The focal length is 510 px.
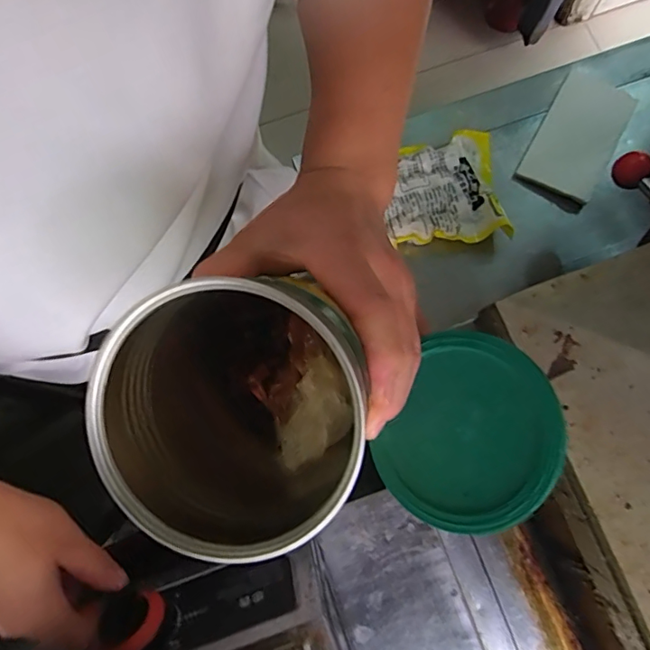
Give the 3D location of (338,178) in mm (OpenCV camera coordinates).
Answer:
(8, -84, 292)

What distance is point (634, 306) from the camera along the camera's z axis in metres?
0.376

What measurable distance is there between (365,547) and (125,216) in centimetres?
37.8

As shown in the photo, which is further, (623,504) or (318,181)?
(623,504)

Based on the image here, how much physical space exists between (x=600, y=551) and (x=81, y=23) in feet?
1.400

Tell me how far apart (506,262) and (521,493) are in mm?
372

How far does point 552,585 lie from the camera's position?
48.9 cm

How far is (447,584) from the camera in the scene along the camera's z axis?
0.478 m

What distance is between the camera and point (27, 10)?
0.162m

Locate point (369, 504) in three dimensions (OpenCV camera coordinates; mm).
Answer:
(43, 174, 493)

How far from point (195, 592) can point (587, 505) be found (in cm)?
31.1

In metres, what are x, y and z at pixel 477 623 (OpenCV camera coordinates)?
(0.141, 0.277, 0.473)

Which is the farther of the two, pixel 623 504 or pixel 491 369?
pixel 623 504

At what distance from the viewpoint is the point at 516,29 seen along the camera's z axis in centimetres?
155.3

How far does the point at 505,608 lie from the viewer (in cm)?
48.1

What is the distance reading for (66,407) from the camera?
1.189 metres

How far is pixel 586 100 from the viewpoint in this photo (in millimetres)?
607

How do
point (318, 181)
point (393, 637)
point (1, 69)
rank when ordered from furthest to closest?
point (393, 637), point (318, 181), point (1, 69)

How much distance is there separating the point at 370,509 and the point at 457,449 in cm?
25.9

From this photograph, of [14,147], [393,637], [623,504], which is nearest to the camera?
[14,147]

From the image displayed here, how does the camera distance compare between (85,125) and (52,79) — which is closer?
(52,79)

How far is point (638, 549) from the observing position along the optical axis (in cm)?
34.3

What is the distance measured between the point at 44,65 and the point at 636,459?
1.312 feet
